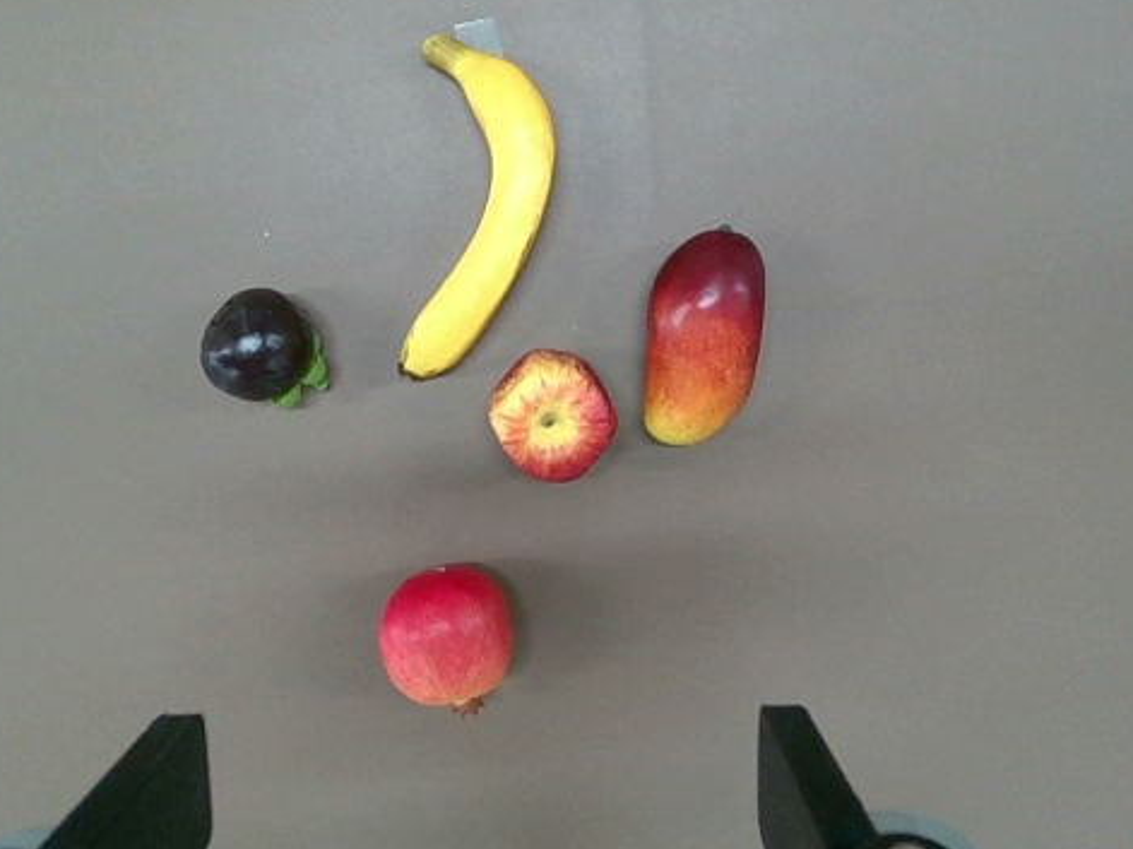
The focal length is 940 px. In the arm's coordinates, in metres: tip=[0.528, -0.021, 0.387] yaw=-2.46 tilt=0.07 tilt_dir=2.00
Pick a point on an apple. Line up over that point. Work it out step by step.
Apple: pixel (549, 405)
Spot straight below the gripper: (541, 397)
Offset right in the image: about 0.004 m
Offset up in the image: about -0.005 m
Image right, in the arm's axes = (cos(yaw), sin(yaw)) = (cos(-2.46), sin(-2.46)) = (-0.777, -0.630)
Image up, in the arm's axes = (-sin(yaw), cos(yaw)) = (0.630, -0.777)
Move = offset right * image right + offset up * image up = 0.004 * (-0.777, -0.630) + (-0.005) * (0.630, -0.777) = (-0.006, 0.001) m
New position = tip + move = (0.528, -0.021) + (-0.006, 0.001) = (0.522, -0.020) m
Distance to move = sqrt((-0.006)^2 + 0.001^2) = 0.006 m
Lined up to begin with (within 0.02 m)? 0.006 < 0.02, so yes
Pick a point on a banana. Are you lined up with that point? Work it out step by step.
Banana: pixel (511, 114)
Spot straight below the gripper: (541, 397)
Offset right in the image: about -0.015 m
Offset up in the image: about 0.148 m
Image right, in the arm's axes = (cos(yaw), sin(yaw)) = (cos(-2.46), sin(-2.46)) = (-0.777, -0.630)
Image up, in the arm's axes = (-sin(yaw), cos(yaw)) = (0.630, -0.777)
Move = offset right * image right + offset up * image up = -0.015 * (-0.777, -0.630) + 0.148 * (0.630, -0.777) = (0.105, -0.106) m
New position = tip + move = (0.528, -0.021) + (0.105, -0.106) = (0.633, -0.127) m
Distance to move = sqrt(0.105^2 + (-0.106)^2) = 0.149 m
Lined up (within 0.02 m)? 0.149 >= 0.02, so no
